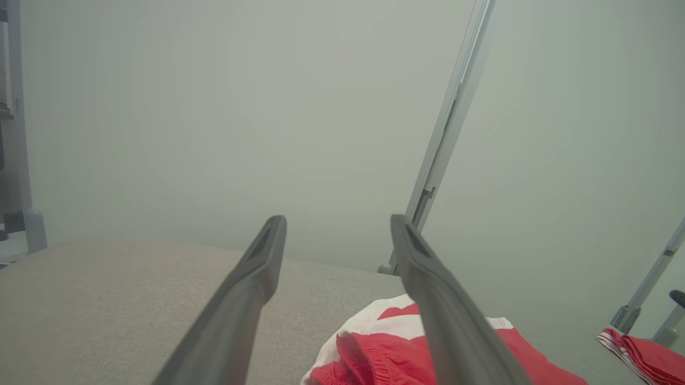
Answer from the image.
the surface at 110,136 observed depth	57.9 centimeters
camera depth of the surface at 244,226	69.5 centimeters
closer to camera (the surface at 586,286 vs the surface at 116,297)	the surface at 116,297
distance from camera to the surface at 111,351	22.5 centimeters
